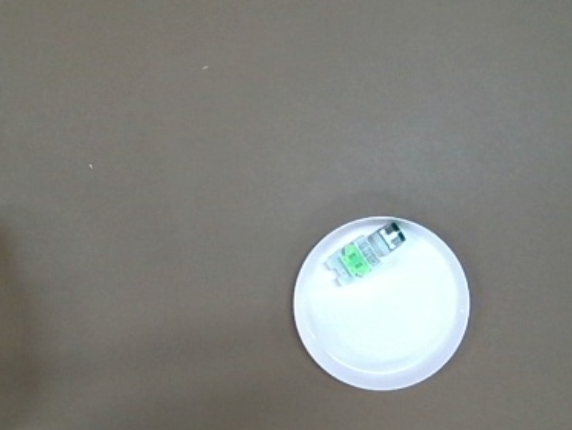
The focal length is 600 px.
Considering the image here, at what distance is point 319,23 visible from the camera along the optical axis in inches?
25.73

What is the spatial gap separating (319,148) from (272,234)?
0.106 meters

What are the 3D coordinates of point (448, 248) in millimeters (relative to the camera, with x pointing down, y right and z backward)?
(35, 170, -623)

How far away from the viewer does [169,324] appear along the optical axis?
655 millimetres

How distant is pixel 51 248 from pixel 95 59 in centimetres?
21.7

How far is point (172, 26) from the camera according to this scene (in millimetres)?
663

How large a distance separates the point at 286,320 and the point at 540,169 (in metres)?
0.315

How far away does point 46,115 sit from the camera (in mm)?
669

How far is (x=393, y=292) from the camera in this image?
0.640 metres

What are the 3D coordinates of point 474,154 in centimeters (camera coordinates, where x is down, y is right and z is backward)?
(-6.4, 20.0, -64.0)

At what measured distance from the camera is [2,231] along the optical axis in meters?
0.669

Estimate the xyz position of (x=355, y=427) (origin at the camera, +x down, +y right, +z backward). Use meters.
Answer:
(0.234, 0.076, -0.640)

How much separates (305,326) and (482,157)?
0.854 feet

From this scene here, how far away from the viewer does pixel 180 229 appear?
2.156ft

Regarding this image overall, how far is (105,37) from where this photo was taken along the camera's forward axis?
667 mm

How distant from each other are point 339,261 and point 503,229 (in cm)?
18.0

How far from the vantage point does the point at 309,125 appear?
0.651 metres

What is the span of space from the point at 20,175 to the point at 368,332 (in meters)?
0.428
